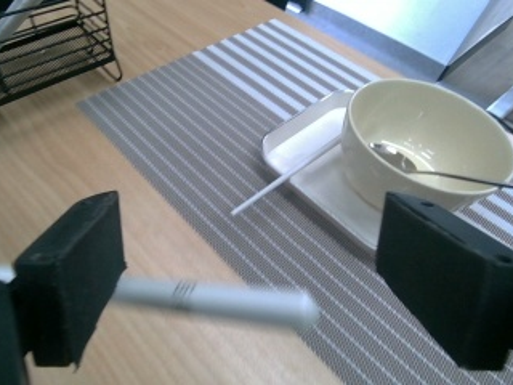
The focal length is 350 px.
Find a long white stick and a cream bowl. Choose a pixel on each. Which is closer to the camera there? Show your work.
Long white stick: at (284, 308), depth ≈ 7.4 cm
Cream bowl: at (407, 114), depth ≈ 30.2 cm
Depths: 7.4 < 30.2
Answer: long white stick
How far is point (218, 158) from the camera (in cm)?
31.4
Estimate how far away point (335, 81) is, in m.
0.401
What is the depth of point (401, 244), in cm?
8.4
